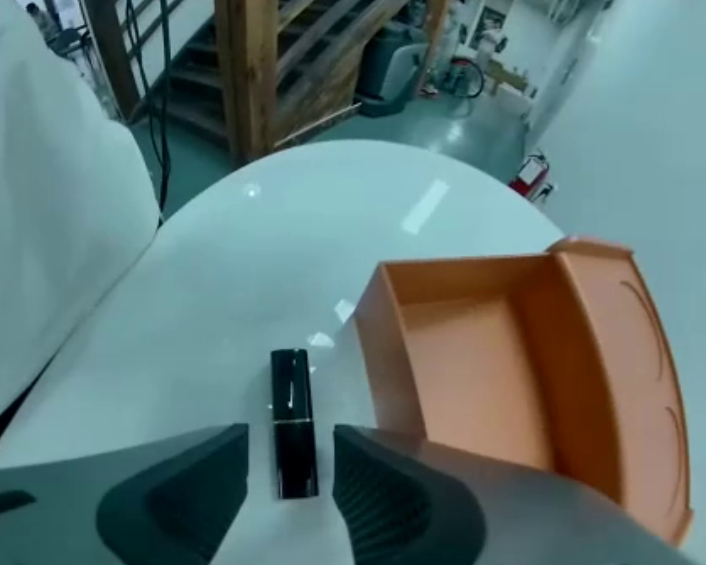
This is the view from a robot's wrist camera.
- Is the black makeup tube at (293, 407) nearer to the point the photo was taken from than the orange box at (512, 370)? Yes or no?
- Yes
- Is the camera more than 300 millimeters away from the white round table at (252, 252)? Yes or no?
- No
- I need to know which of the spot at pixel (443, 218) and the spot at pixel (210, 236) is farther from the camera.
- The spot at pixel (443, 218)
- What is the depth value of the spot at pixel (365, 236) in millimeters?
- 209 millimeters
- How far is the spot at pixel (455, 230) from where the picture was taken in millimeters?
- 242 millimeters
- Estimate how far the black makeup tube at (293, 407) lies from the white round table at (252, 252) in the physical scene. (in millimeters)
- 112 millimeters
